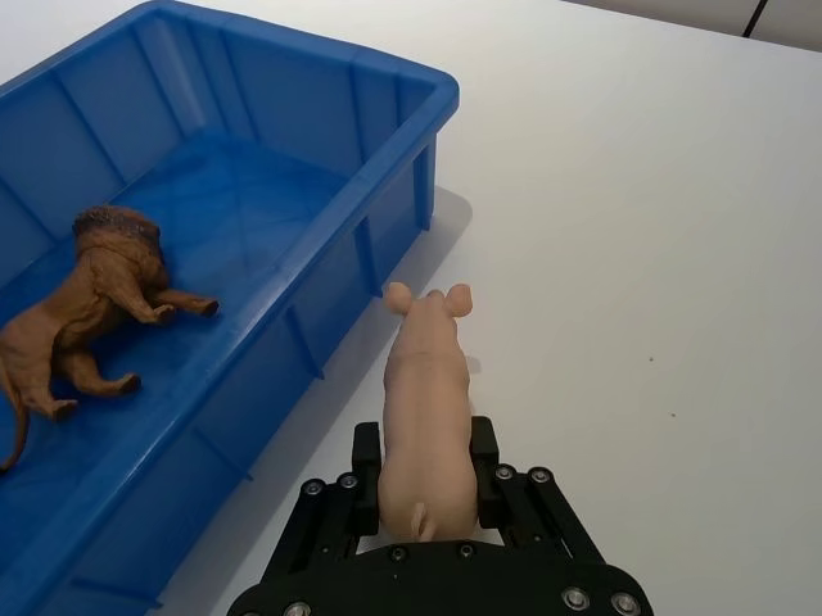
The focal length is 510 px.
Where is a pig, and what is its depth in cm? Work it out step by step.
Pixel: (427, 488)
Opposite edges: (383, 413), (471, 410)
Apparent size = √((471 − 383)² + (413 − 410)²) = 88 px
Actual size ≈ 2.7 cm
Distance = focal length × actual size / apparent size = 510 × 2.7 / 88 = 15.6 cm
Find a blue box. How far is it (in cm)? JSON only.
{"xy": [275, 146], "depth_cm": 28.6}
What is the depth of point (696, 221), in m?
0.257
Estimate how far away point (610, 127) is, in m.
0.301
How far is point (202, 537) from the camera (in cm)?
17.6
